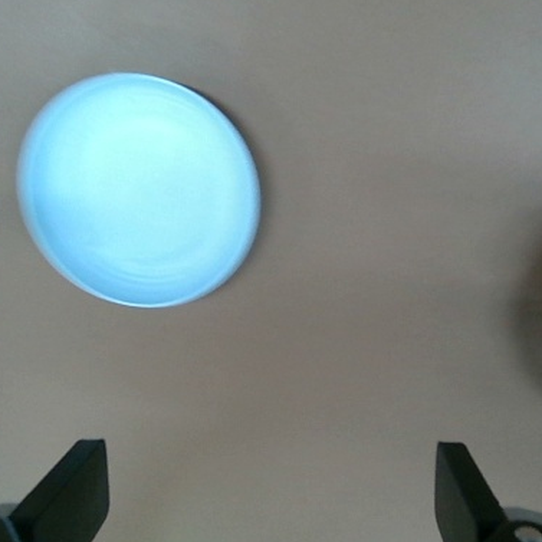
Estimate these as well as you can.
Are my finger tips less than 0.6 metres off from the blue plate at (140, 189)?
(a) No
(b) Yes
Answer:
(b)
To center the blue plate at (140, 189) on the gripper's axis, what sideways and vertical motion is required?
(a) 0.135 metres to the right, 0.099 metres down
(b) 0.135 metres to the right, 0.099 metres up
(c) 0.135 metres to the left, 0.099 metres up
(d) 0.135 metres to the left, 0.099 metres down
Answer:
(c)
